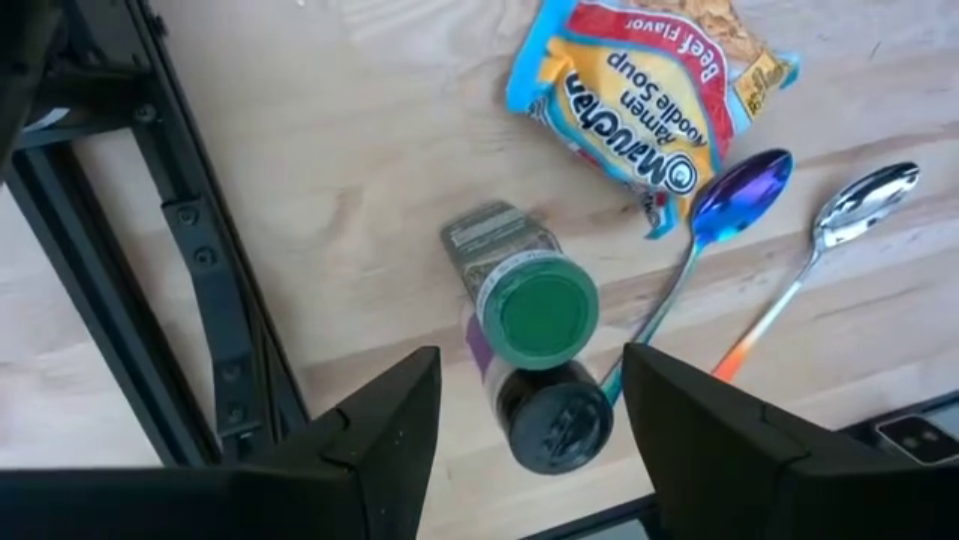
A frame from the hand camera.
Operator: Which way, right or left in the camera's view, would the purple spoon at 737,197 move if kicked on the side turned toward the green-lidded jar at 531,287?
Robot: Right.
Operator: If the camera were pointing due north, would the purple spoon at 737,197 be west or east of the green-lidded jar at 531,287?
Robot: East.
